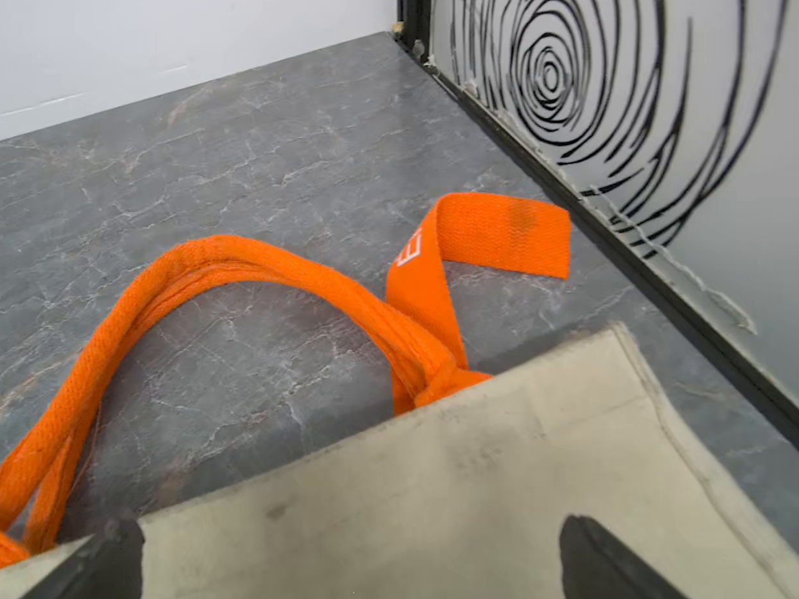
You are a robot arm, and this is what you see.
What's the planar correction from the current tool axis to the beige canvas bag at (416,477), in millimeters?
right by 23 / down by 42
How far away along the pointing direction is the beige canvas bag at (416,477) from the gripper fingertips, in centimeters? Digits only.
5.4
